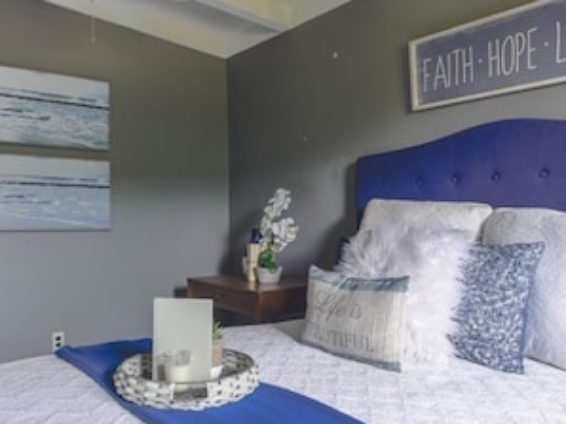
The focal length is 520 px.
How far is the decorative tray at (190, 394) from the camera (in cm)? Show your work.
Endpoints: (113, 386), (260, 377)
True size ≈ 35.6 cm
Size in pixels = √((260 - 113)² + (386 - 377)²) = 147 px
Distance from the camera = focal length · true size / size in pixels = 520 · 35.6 / 147 = 125.9 cm
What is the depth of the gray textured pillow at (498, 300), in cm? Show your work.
Endpoints: (506, 243), (485, 367)
True size ≈ 38.4 cm
Size in pixels = √((506 - 485)² + (367 - 243)²) = 126 px
Distance from the camera = focal length · true size / size in pixels = 520 · 38.4 / 126 = 158.5 cm
